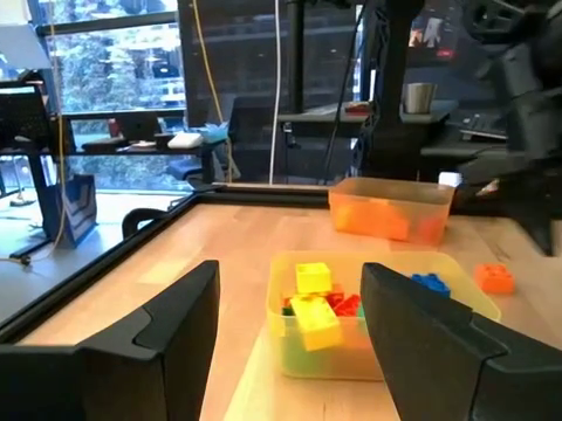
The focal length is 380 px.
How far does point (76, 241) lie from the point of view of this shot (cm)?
281 cm.
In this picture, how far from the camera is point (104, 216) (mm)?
3293 mm.
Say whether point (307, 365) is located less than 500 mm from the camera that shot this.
Yes.
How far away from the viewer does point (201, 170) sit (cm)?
254 cm.
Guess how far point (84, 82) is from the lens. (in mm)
3238 mm.
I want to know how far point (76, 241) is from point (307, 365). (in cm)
296 cm.
